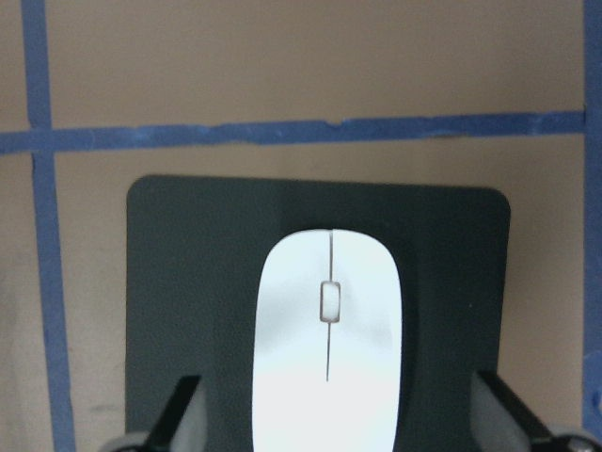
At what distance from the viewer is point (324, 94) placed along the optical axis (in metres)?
0.185

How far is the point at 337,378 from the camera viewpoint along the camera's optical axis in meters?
0.169

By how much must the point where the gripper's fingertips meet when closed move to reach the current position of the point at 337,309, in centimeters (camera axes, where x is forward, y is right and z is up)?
(0.8, 0.1, 2.7)

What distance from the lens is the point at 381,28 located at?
184 millimetres

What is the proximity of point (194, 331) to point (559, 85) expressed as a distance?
19.1 centimetres

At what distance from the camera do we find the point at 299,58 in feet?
0.605

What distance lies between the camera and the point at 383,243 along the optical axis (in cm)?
18.9

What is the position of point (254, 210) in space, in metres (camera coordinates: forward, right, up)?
(0.188, -0.023, 0.005)

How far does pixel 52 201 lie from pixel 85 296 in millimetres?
43

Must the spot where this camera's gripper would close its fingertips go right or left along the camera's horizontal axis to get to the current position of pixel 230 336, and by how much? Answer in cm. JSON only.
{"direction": "left", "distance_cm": 4.4}

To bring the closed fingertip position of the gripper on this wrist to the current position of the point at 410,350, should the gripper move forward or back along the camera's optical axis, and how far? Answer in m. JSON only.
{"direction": "forward", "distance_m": 0.033}

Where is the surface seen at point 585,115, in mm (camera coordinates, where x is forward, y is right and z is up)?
(187, 121, 47)

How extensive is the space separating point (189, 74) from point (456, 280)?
14.5cm

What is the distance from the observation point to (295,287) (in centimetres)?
16.8

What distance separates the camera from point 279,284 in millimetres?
169

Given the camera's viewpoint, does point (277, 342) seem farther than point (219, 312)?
No

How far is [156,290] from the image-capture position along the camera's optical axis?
0.623 ft

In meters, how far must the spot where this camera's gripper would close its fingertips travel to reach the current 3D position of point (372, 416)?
0.025

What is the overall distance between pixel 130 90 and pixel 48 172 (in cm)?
5.0

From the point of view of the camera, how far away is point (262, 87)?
18.5 cm

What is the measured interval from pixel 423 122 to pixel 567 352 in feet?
0.399

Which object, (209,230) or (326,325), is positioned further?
(209,230)

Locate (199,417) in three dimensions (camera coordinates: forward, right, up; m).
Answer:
(0.138, -0.034, -0.062)

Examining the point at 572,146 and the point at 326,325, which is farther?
the point at 572,146

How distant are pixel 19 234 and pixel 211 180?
8.7cm
